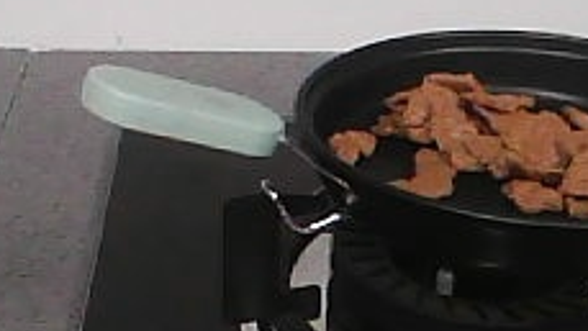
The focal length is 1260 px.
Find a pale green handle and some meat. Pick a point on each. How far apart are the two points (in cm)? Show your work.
Pale green handle: at (134, 98), depth ~ 37.1 cm
Meat: at (576, 162), depth ~ 42.7 cm
Offset across the image ~ 14.4 cm
Depth offset = 42.7 - 37.1 = 5.6 cm
Straight-line distance = sqrt(offset across the image**2 + depth offset**2) = sqrt(14.4**2 + 5.6**2) = 15.5 cm
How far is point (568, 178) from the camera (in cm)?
42.5
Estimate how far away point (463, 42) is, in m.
0.515
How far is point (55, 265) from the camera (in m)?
0.515
